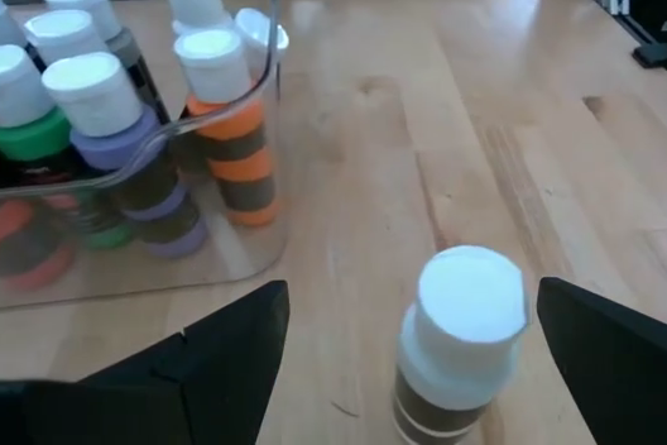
camera-to-white cap at (87, 84) distance (millimetres): 149
grip width for the white cap at (87, 84) (millimetres): 27
